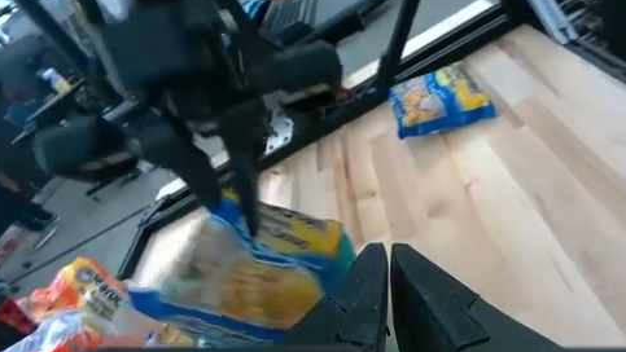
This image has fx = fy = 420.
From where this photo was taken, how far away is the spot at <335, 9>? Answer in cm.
~99.0 centimeters
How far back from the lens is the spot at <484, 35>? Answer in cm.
~60.4 centimeters
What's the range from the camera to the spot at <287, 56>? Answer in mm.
~257 millimeters
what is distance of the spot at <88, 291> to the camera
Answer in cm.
~53.2 centimeters
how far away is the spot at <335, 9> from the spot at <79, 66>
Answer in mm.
~683 millimeters
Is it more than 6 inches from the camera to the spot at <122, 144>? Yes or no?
yes
